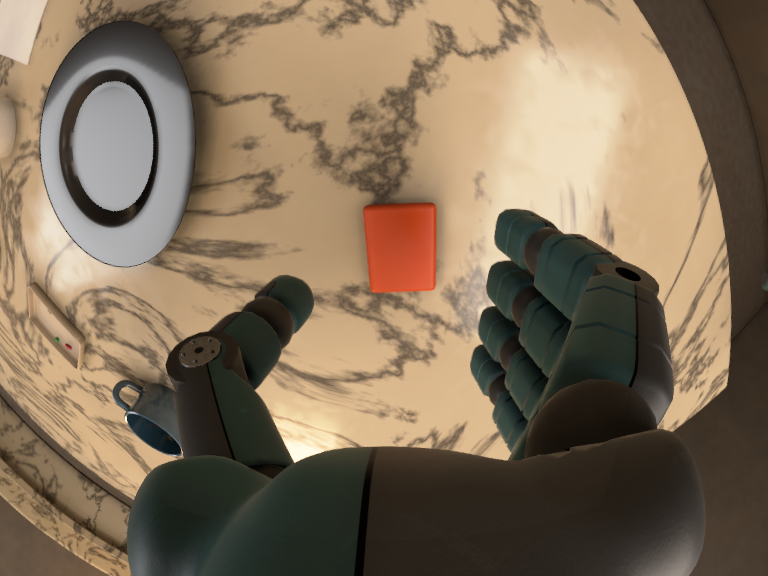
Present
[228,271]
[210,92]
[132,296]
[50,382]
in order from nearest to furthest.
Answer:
[210,92], [228,271], [132,296], [50,382]

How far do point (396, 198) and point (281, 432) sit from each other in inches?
13.40

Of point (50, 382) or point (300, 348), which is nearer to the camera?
point (300, 348)

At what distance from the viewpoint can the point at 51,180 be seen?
0.200 m

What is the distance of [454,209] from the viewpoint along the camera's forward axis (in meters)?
0.236

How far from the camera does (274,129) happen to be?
0.684 ft

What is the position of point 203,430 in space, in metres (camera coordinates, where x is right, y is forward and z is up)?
(-0.053, 0.078, -0.042)

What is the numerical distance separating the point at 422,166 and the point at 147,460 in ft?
2.650

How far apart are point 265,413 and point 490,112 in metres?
0.227

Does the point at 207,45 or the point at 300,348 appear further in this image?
the point at 300,348

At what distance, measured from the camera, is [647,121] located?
182mm

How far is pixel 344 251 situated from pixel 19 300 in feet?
2.108

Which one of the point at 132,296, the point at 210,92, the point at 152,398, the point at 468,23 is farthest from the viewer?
the point at 152,398

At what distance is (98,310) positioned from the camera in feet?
1.000

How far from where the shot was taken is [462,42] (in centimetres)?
17.3

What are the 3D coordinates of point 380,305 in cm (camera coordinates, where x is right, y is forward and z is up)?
(-0.3, 28.2, -1.5)

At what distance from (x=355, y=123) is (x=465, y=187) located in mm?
93

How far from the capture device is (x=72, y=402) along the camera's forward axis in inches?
17.75

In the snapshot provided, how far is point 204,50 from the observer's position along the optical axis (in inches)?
6.80

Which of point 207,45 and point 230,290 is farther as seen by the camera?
point 230,290

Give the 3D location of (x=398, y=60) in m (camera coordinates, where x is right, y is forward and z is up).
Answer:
(0.010, 0.182, 0.156)

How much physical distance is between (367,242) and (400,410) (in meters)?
0.210

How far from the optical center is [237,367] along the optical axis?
11.0cm
